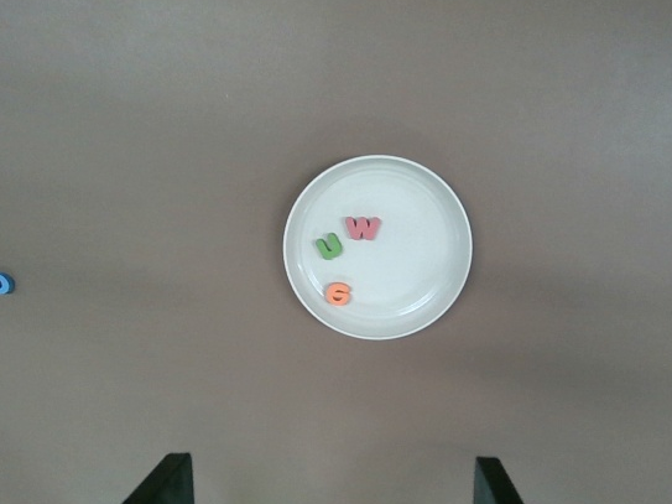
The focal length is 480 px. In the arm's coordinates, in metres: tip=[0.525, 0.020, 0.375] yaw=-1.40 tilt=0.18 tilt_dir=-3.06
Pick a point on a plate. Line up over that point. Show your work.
Plate: pixel (379, 244)
Where the gripper would land: (360, 247)
Offset right in the picture ~ 0.020 m
Offset up in the picture ~ 0.003 m
Picture right, in the arm's axes = (cos(yaw), sin(yaw)) = (cos(-1.40), sin(-1.40)) = (0.170, -0.985)
Picture up, in the arm's axes = (-sin(yaw), cos(yaw)) = (0.985, 0.170)
Move = offset right * picture right + offset up * picture up = 0.020 * (0.170, -0.985) + 0.003 * (0.985, 0.170) = (0.006, -0.019) m
Goal = tip + move = (0.525, 0.020) + (0.006, -0.019) = (0.531, 0.001) m
Distance to move = sqrt(0.006**2 + (-0.019)**2) = 0.01992 m
Already lined up (within 0.02 m)? 0.01992 < 0.02, so yes
